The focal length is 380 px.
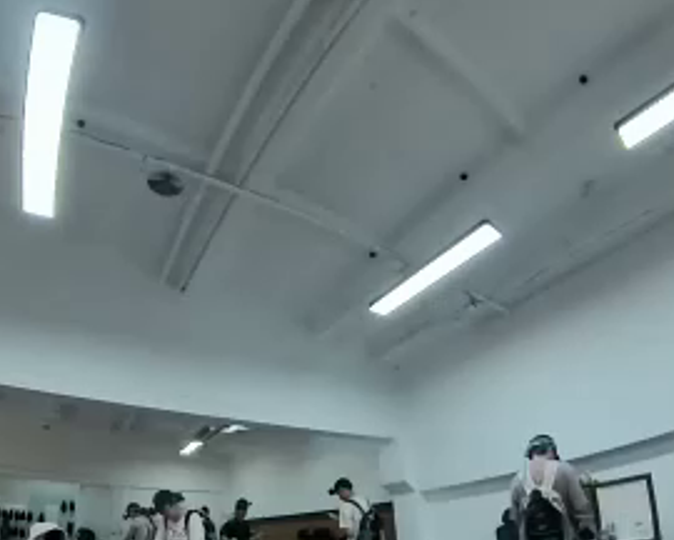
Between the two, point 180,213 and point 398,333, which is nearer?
point 180,213

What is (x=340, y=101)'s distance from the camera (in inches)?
98.59

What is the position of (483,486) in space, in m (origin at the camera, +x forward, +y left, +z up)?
(3.370, -1.597, -2.164)

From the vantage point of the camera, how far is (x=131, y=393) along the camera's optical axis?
8.966 feet

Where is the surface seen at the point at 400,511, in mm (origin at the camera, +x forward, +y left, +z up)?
(3878, -834, -2848)

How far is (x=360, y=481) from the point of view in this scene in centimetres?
488.3

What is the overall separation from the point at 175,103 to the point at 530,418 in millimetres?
3873

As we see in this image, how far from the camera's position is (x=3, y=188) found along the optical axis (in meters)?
2.571

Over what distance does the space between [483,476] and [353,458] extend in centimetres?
277.8

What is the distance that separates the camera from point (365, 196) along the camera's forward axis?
3.109m

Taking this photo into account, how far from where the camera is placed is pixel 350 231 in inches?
128.63

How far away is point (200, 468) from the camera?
5.154 m

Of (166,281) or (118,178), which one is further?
(166,281)

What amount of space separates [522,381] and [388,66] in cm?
293.8

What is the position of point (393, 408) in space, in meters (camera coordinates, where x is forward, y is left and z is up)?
(4.407, -0.721, -1.679)

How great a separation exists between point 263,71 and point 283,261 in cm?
180.9

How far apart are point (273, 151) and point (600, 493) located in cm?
315.8

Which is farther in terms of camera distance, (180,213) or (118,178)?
(180,213)

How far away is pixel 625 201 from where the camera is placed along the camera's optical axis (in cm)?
291.6

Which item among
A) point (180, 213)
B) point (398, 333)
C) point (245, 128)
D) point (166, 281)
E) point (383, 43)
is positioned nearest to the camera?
point (383, 43)

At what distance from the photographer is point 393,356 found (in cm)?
459.5

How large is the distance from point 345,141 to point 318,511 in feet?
17.454

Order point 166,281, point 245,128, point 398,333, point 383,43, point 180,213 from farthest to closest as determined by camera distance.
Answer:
point 398,333 > point 166,281 > point 180,213 > point 245,128 > point 383,43
